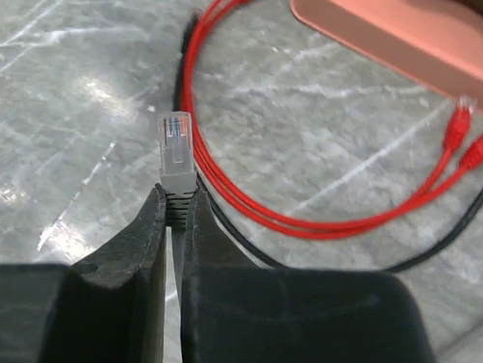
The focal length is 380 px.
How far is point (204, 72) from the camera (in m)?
0.337
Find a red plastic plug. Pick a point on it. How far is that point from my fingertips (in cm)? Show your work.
Where the fingertips would meet: at (179, 199), depth: about 14.9 cm
Red plastic plug: at (458, 127), depth: about 29.3 cm
Forward = object depth - fingertip depth = 29.3 - 14.9 = 14.4 cm
Right of the fingertips: about 21.3 cm
Down from the fingertips: about -3.8 cm
Straight-line distance = sqrt(forward^2 + right^2 + down^2) = sqrt(14.4^2 + 21.3^2 + (-3.8)^2) = 26.0 cm
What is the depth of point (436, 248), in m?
0.288
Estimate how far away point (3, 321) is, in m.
0.031
